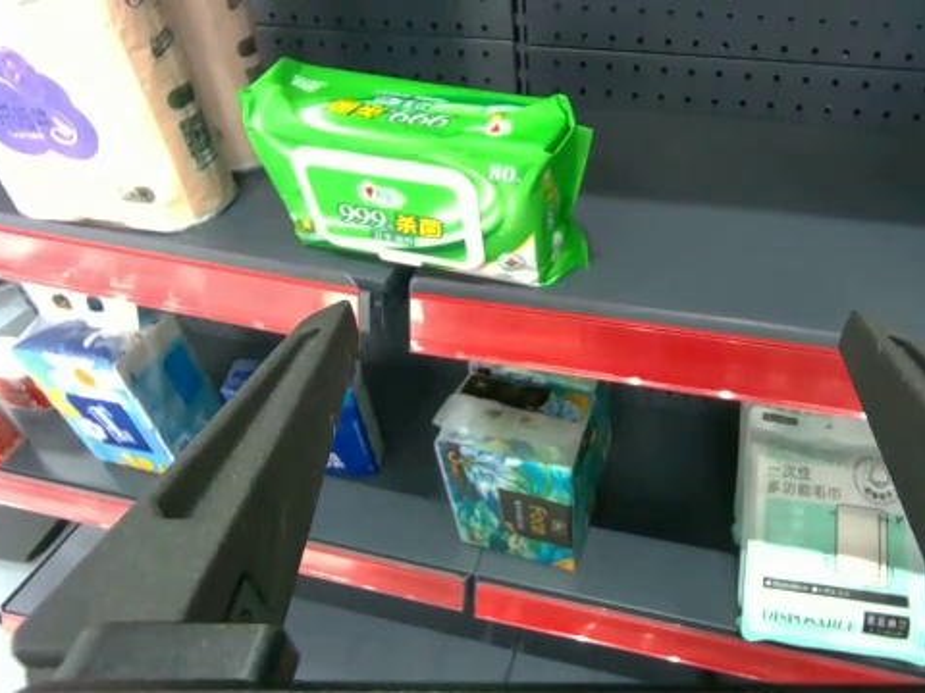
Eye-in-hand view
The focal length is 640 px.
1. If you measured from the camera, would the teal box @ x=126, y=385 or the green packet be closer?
green packet
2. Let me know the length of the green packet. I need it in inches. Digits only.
7.4
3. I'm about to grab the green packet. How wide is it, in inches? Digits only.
4.2
